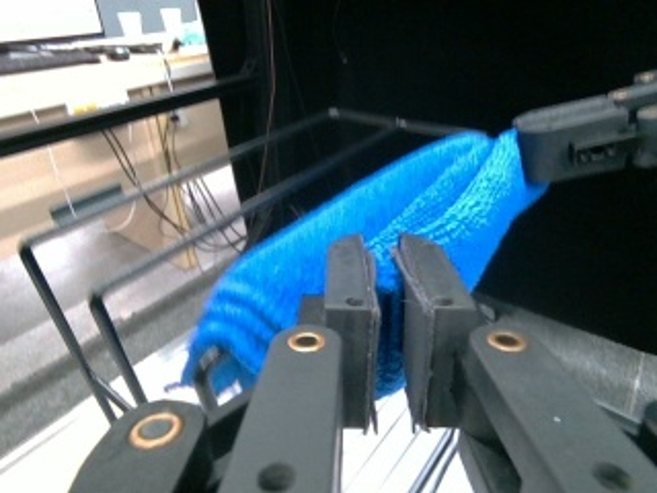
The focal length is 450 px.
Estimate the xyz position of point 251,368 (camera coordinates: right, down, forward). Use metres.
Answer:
(-0.018, 0.028, 0.103)

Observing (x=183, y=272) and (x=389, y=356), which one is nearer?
(x=389, y=356)

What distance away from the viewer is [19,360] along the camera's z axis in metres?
1.313

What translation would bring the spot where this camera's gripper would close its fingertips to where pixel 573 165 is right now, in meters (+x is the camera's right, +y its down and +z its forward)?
(0.087, -0.040, 0.063)

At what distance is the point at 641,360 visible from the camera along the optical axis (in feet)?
3.718

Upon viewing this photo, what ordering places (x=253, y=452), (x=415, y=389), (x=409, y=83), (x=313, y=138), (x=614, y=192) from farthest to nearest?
(x=313, y=138) → (x=409, y=83) → (x=614, y=192) → (x=415, y=389) → (x=253, y=452)

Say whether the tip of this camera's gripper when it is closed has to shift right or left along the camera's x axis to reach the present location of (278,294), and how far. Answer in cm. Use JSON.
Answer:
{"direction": "left", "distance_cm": 2.5}

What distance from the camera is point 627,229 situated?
3.328 feet

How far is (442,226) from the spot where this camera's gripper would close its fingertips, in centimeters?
4.7

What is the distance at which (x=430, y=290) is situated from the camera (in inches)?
3.13

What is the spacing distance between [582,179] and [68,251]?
182.8 cm

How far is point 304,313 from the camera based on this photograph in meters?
0.089

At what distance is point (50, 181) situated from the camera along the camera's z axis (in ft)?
3.998

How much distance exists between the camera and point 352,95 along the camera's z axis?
132.1 centimetres

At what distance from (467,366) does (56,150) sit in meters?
1.386

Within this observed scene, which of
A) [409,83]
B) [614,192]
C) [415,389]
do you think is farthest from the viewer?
[409,83]

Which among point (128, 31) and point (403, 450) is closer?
point (403, 450)

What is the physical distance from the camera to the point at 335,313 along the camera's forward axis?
0.248ft

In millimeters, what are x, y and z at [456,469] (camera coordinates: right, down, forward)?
(103, 179, 355)

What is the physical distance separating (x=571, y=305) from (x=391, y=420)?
3.310ft

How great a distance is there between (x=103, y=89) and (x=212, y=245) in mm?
691

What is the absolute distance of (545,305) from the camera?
124.8cm

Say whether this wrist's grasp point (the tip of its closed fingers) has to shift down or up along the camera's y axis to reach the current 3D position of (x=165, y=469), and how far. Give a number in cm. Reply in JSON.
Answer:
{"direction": "down", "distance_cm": 1.7}

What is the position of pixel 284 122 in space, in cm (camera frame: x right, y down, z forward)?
(-13.2, -37.3, 134.3)

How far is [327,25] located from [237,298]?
1.293m

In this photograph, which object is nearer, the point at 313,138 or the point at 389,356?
the point at 389,356

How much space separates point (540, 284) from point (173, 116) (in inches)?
48.12
